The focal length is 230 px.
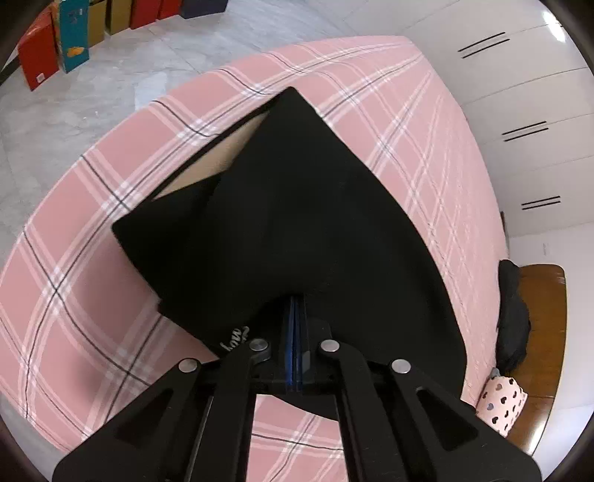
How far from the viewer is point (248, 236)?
0.14 m

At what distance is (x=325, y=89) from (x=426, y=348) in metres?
0.33

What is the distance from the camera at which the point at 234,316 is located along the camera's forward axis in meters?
0.13

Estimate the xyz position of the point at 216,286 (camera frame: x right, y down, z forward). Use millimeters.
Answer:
(-46, 25, 124)

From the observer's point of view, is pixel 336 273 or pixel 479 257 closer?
pixel 336 273

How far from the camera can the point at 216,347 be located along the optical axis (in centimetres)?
12.3

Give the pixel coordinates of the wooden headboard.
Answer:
(546, 334)

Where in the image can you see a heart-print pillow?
[501,404]

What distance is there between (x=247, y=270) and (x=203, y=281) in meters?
0.03

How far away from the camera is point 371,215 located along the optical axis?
0.20 metres

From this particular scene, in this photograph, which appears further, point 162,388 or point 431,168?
point 431,168

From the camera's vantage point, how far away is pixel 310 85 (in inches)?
7.90

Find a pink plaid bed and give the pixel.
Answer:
(93, 297)

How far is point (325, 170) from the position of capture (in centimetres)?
18.1

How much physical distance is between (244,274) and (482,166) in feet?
3.70

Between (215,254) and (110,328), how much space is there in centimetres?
8.3

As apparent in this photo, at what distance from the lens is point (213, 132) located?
6.08 inches

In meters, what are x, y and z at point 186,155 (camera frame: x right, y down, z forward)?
(-0.079, -0.062, 0.143)

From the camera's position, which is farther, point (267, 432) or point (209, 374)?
point (267, 432)

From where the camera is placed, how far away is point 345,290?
0.586ft
